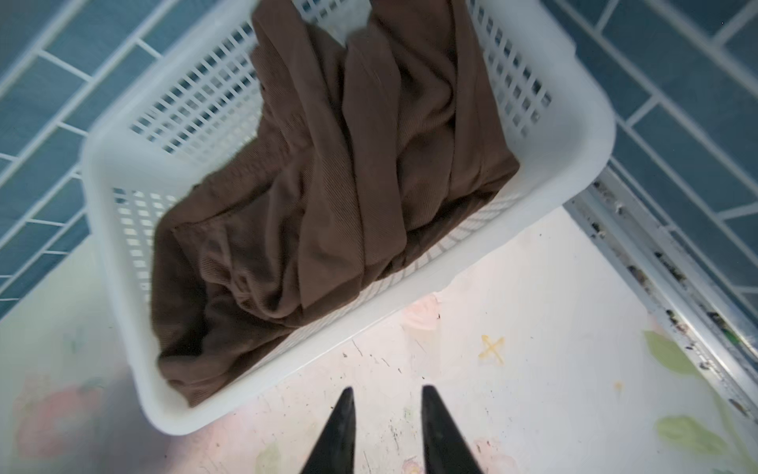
Question: Should a person facing the camera turn right to look at the metal rail at (656, 263)?
Answer: no

Question: Which gripper side, right or left, should face the metal rail at (656, 263) for a sideways push, as the camera sees it?
Answer: right

Question: If the image were mistakenly rotated a full 360 degrees, which side of centre would the basket at (122, 246) land on, left or right?
Answer: left

